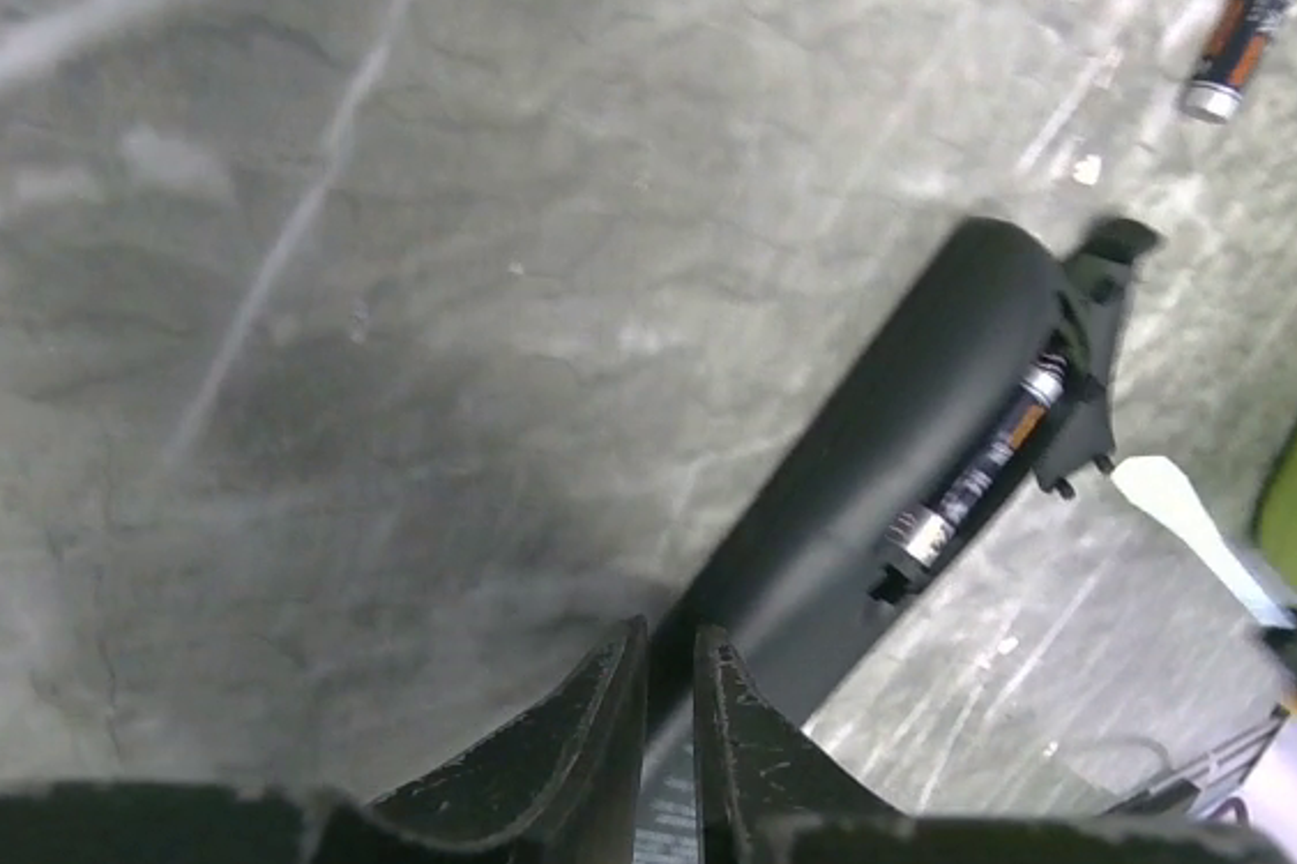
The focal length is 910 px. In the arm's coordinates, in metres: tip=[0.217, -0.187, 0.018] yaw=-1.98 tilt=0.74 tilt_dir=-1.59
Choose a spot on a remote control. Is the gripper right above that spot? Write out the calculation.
Remote control: pixel (883, 496)
Going straight down, the gripper lands at: (634, 611)
Error right in the picture ≈ 0.042 m
Error up in the picture ≈ 0.015 m
Picture right, in the arm's axes = (cos(yaw), sin(yaw)) = (cos(-1.98), sin(-1.98)) = (-0.398, -0.917)
Picture up, in the arm's axes = (-sin(yaw), cos(yaw)) = (0.917, -0.398)
Move = error right × picture right + error up × picture up = 0.042 × (-0.398, -0.917) + 0.015 × (0.917, -0.398) = (-0.003, -0.044) m
Goal = tip + move = (0.217, -0.187) + (-0.003, -0.044) = (0.214, -0.231) m
Distance to move = √((-0.003)² + (-0.044)²) = 0.044 m
Lined up (within 0.02 m)? 0.044 ≥ 0.02, so no
